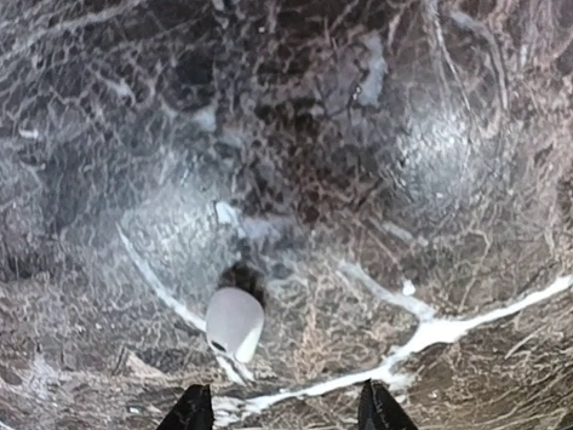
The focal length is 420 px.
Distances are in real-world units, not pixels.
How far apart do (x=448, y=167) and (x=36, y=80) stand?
10.2 centimetres

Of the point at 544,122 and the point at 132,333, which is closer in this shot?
the point at 544,122

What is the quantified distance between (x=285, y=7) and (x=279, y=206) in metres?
0.047

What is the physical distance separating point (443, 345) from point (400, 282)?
0.114 ft

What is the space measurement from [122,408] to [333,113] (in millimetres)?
153

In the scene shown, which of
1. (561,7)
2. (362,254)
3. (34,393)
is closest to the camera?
(561,7)

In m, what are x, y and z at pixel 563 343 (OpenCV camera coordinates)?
(0.103, 0.049, 0.126)

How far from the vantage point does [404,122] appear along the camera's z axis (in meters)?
0.088

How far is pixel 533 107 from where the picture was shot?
83 millimetres

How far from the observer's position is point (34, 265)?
11.8cm

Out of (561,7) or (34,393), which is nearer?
(561,7)

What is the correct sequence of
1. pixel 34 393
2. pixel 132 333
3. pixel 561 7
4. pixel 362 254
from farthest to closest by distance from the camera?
pixel 34 393 > pixel 132 333 > pixel 362 254 > pixel 561 7

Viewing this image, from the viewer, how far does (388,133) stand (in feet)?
0.294

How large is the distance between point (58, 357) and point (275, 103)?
0.134 metres

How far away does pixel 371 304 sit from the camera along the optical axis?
0.117 meters

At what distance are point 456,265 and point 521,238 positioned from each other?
0.067 feet

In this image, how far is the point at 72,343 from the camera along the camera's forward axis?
13.7cm

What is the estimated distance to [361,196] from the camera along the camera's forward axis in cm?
9.8

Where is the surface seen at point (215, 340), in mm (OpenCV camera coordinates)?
(-19, 33, 106)

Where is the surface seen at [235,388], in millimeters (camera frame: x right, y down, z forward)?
(-18, 64, 143)

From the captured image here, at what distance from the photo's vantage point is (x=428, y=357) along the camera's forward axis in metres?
0.130

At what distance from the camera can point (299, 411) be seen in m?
0.149
